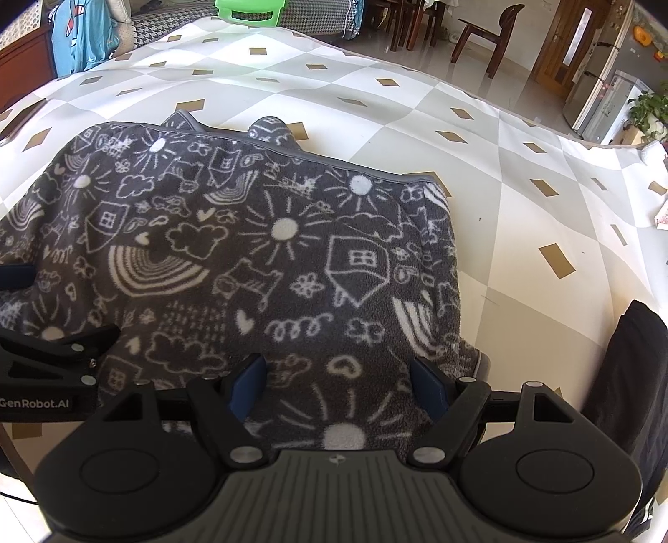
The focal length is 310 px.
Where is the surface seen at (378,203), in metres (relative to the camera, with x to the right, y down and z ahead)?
(0.030, -0.063, 0.222)

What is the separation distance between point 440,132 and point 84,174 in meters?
0.460

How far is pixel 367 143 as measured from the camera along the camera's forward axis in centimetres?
32.2

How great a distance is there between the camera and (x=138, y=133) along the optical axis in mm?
226

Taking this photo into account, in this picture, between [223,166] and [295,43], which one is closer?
[223,166]

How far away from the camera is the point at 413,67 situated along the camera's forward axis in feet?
5.107

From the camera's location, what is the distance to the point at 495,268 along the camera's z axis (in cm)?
24.1

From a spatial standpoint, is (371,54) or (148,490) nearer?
(148,490)

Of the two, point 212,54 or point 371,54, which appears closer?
point 212,54

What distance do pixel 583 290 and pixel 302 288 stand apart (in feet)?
0.919

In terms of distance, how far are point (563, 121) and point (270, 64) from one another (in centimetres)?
260.8

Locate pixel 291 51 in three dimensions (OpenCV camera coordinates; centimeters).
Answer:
(-11.6, -59.7, 60.7)

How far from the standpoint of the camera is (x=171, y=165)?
0.220m

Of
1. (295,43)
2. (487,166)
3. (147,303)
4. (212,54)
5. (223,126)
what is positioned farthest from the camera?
(295,43)

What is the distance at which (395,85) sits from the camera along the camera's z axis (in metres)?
0.530

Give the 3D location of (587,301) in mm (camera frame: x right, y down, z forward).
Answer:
(248, 12, 235)

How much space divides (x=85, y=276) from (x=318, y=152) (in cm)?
24.4

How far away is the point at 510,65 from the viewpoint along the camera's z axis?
104.66 inches

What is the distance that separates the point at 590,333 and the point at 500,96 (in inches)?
85.95

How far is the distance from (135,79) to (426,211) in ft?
1.966

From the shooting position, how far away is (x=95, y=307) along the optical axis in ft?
0.506

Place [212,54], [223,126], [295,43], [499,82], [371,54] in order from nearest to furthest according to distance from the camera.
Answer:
[223,126], [212,54], [295,43], [371,54], [499,82]

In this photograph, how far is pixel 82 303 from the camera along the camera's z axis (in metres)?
0.149
